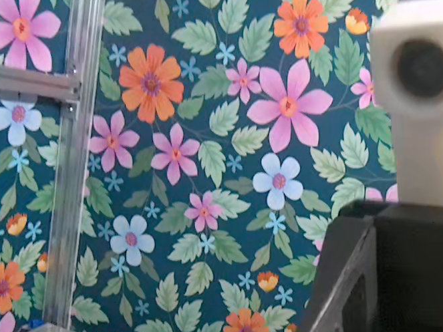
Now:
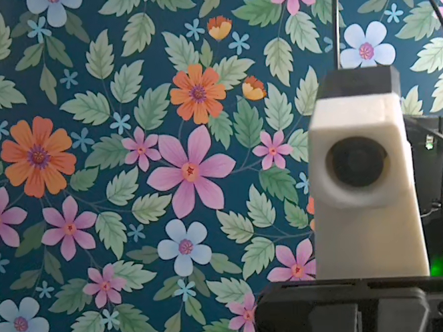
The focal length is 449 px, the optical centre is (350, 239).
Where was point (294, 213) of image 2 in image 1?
[387, 156]
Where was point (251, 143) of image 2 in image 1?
[350, 80]
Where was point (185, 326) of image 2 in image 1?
[273, 258]
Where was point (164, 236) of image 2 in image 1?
[259, 168]
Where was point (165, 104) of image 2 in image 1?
[268, 36]
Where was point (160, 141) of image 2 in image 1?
[262, 73]
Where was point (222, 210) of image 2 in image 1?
[316, 147]
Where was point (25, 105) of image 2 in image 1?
[141, 33]
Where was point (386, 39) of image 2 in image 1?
out of view
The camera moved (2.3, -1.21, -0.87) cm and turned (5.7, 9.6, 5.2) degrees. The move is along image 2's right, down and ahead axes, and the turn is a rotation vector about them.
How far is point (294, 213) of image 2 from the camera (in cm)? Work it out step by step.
Same point in image 1: (387, 156)
Lens distortion: small, but non-square pixels can throw off triangulation
Estimated depth ≈ 75.0 cm
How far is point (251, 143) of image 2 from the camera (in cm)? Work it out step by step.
Same point in image 1: (350, 80)
Lens distortion: small, but non-square pixels can throw off triangulation
Estimated depth ≈ 73.8 cm
